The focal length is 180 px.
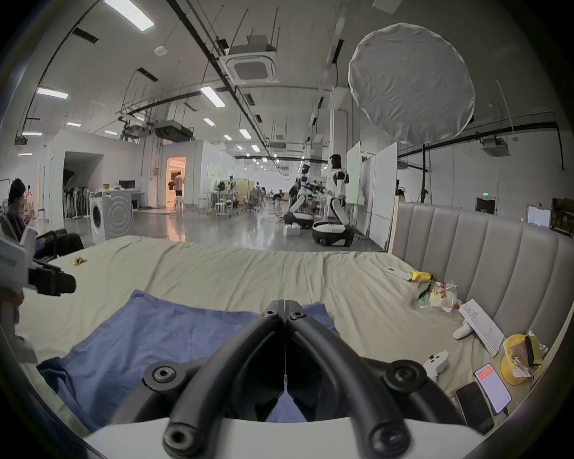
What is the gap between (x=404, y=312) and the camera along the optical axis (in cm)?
44.0

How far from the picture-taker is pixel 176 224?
13.082ft

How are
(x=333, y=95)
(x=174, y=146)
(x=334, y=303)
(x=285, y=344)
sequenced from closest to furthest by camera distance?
(x=285, y=344) → (x=334, y=303) → (x=333, y=95) → (x=174, y=146)

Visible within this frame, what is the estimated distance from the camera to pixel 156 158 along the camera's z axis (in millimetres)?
5715

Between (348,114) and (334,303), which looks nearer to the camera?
(334,303)

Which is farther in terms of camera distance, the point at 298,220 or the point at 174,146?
the point at 174,146

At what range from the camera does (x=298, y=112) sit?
6155mm

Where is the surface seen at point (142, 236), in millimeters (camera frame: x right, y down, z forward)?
(-1067, 58, 1006)

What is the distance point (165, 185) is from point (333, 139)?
6948 mm

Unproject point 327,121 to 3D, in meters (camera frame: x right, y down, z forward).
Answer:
(1.663, -4.362, 6.103)

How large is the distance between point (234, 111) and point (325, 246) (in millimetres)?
6555

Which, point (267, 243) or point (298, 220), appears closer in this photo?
point (267, 243)

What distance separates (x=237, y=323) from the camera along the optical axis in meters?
0.399

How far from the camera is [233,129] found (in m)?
6.741

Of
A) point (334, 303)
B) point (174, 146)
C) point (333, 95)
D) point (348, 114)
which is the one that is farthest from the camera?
point (174, 146)

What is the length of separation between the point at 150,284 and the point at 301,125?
8.044 m

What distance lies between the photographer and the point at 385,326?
0.393 meters

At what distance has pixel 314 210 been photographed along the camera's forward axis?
16.828 ft

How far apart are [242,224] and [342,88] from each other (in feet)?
13.975

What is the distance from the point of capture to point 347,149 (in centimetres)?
546.7

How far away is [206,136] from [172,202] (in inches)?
128.69

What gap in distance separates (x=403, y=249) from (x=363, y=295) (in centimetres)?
54.0

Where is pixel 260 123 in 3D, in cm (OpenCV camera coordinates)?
(-117.9, -476.2, 688.4)
